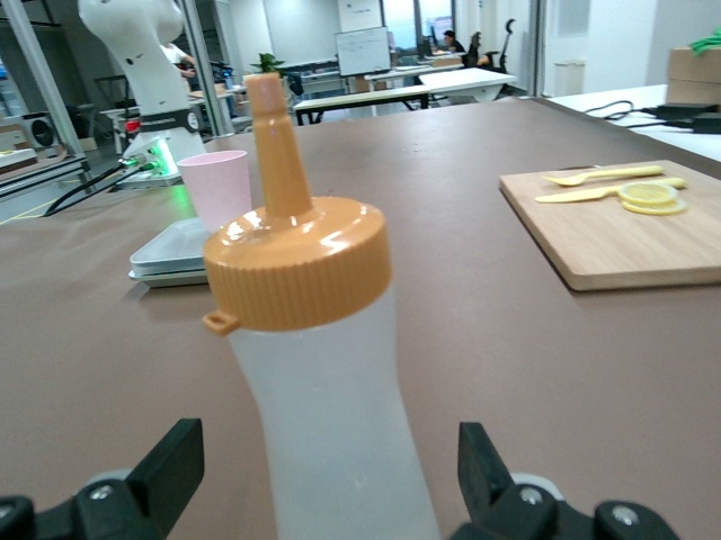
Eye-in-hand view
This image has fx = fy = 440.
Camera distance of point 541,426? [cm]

25 cm

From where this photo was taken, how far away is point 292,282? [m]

0.10 m

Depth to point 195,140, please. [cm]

103 cm

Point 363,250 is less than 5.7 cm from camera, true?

no

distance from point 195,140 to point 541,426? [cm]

101 cm

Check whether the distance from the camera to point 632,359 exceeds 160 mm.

yes

